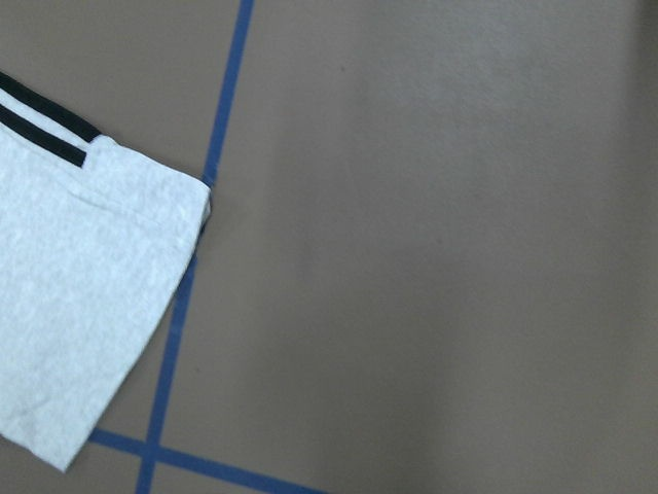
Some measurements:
- sensor-to-point at (x=33, y=316) distance: 331 millimetres
- the point at (x=591, y=128) observed depth: 287 millimetres
- the point at (x=12, y=408) distance to camera: 325 millimetres
- depth of the point at (x=342, y=369): 295 millimetres
